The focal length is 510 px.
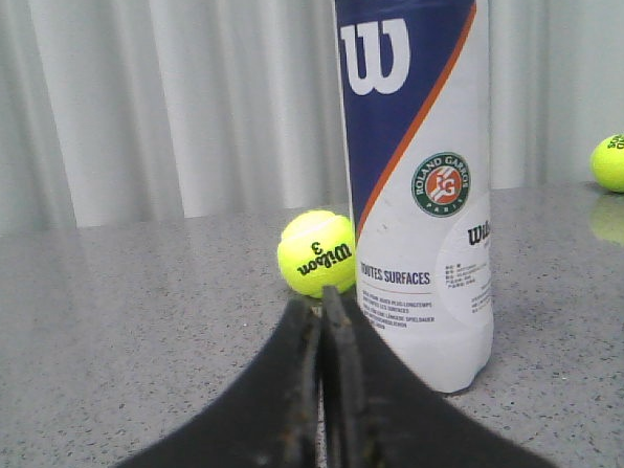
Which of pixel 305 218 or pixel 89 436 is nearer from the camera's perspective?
pixel 89 436

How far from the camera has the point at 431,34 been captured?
21.3 centimetres

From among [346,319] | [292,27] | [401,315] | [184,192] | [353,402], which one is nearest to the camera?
[353,402]

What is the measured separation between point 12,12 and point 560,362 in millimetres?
707

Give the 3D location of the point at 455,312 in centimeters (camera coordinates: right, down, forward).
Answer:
(7.1, 3.9, 25.6)

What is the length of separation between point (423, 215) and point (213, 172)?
488mm

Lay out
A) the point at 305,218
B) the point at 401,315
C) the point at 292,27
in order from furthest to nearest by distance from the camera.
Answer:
the point at 292,27
the point at 305,218
the point at 401,315

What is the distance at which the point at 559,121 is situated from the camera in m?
0.66

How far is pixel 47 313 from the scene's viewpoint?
17.27 inches

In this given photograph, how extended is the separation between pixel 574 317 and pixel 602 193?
0.32 metres

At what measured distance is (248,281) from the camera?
1.489ft

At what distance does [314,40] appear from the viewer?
2.085ft

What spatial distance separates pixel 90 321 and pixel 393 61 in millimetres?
320

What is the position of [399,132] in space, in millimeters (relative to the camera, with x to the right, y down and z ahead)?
(39, -46, 230)

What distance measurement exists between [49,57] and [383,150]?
21.94 inches

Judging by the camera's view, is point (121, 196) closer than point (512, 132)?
No

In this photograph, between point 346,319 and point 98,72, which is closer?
point 346,319

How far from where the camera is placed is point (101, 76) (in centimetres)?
65.9

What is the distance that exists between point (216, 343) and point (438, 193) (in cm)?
19.6

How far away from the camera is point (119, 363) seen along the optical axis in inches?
13.64

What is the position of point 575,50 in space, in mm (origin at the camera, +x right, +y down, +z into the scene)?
(325, -226, 628)

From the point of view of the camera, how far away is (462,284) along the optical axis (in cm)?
25.3

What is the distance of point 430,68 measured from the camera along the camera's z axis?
21.8cm
